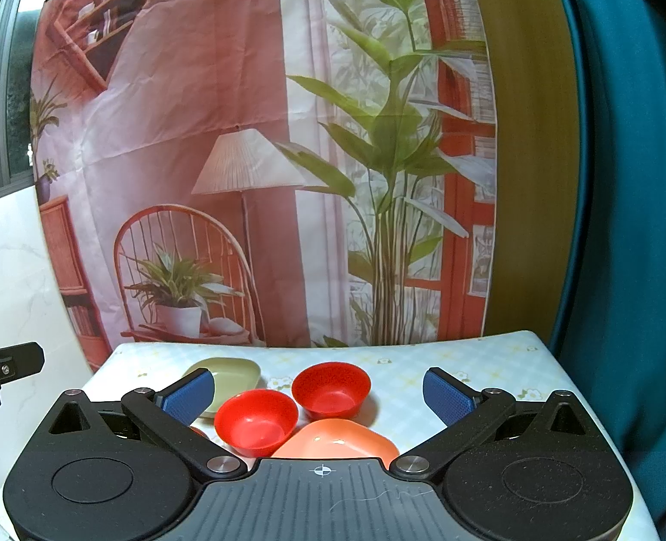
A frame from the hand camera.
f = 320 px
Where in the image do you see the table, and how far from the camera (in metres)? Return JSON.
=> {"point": [485, 364], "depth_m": 0.53}
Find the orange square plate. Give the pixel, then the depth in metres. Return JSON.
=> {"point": [336, 441], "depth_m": 0.38}
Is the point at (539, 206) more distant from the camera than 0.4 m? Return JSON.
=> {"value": true}
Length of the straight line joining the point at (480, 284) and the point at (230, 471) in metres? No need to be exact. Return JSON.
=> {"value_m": 0.65}
